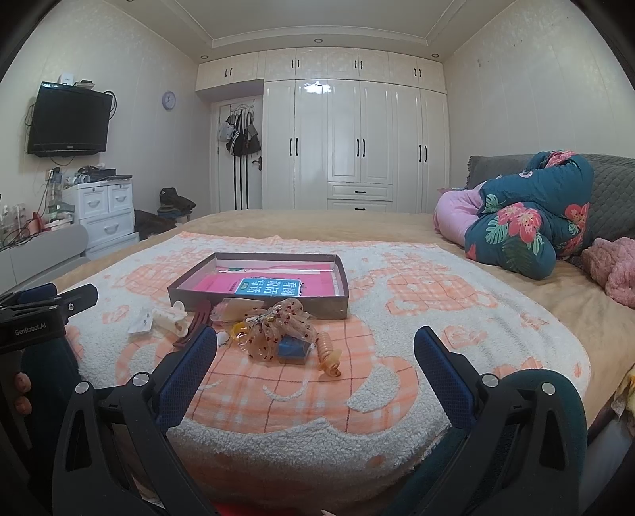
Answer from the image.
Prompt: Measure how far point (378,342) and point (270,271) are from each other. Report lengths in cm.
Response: 33 cm.

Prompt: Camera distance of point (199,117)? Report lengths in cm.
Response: 274 cm.

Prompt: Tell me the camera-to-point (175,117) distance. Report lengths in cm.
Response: 220 cm.

